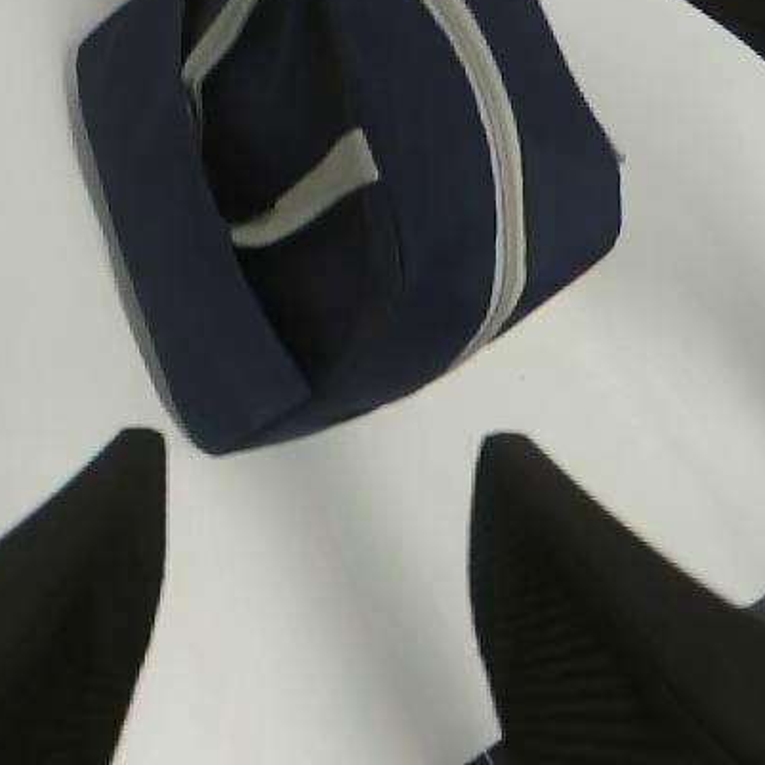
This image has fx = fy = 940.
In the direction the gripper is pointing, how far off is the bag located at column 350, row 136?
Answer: roughly 22.5 cm
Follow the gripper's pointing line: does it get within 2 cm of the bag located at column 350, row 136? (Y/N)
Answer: Y
